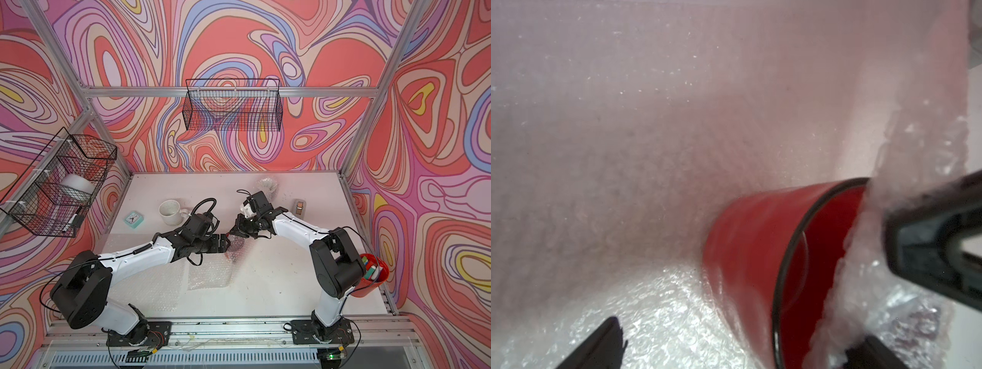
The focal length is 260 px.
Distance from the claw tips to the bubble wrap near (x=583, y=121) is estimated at 117 mm.
